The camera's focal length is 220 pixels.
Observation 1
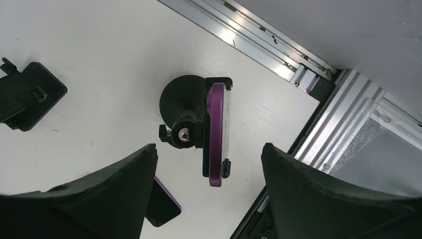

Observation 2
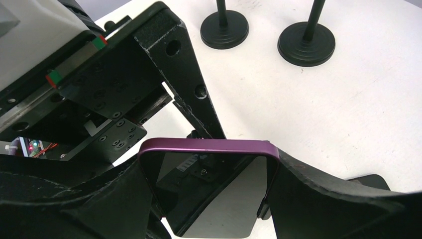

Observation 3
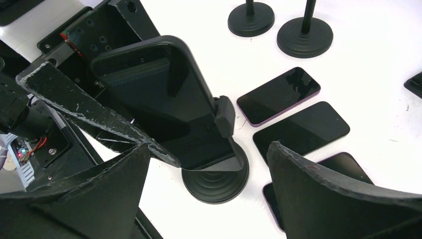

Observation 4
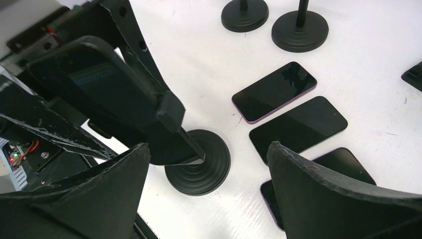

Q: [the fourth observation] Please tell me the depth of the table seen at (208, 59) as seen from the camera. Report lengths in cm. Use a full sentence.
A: The z-distance from the camera to the table seen at (208, 59) is 47.2 centimeters.
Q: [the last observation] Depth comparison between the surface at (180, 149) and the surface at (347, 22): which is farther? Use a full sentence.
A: Comparing how far the surface at (180, 149) and the surface at (347, 22) are from the camera, the farther is the surface at (347, 22).
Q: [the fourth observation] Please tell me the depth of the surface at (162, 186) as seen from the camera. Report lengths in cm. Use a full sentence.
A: The surface at (162, 186) has a depth from the camera of 36.0 centimeters.
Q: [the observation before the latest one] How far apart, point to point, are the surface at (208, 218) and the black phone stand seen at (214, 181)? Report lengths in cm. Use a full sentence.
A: The straight-line distance between the surface at (208, 218) and the black phone stand seen at (214, 181) is 5.5 centimeters.
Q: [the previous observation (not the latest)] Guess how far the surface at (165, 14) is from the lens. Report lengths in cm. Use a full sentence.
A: The surface at (165, 14) has a depth from the camera of 61.6 centimeters.
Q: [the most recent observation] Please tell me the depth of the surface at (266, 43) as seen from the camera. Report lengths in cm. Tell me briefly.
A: The depth of the surface at (266, 43) is 46.1 centimeters.
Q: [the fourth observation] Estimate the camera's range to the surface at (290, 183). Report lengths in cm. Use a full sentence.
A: Along the camera's viewing axis, the surface at (290, 183) is 10.8 centimeters out.
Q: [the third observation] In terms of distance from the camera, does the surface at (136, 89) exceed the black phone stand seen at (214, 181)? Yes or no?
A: No.
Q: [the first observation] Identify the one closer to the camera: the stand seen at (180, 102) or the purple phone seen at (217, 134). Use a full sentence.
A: The nearer to the camera, of the stand seen at (180, 102) and the purple phone seen at (217, 134), is the purple phone.
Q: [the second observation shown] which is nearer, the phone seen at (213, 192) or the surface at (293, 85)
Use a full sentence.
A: Comparing the phone seen at (213, 192) with the surface at (293, 85), the nearer to the camera is the phone seen at (213, 192).
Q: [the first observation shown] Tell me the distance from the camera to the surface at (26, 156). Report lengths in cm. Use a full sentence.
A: The distance from the camera to the surface at (26, 156) is 40.2 centimeters.
